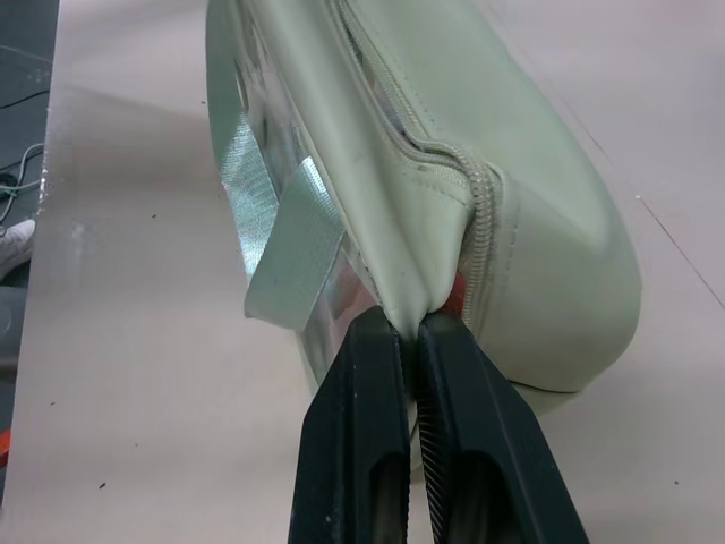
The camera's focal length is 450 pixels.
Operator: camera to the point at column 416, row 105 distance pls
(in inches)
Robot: The depth is 4.6 inches.
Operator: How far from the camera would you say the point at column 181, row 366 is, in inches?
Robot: Looks like 8.9 inches.
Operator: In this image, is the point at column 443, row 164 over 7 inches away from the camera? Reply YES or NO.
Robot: NO.
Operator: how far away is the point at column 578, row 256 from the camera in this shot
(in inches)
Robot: The point at column 578, row 256 sits about 4.2 inches away.
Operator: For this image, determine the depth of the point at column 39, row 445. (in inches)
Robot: Its depth is about 8.2 inches.
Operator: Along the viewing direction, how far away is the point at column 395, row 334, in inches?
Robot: The point at column 395, row 334 sits about 3.2 inches away.
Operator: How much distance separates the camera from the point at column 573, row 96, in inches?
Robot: The depth is 13.3 inches.
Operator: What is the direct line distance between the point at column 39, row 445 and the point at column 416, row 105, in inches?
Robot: 8.9 inches
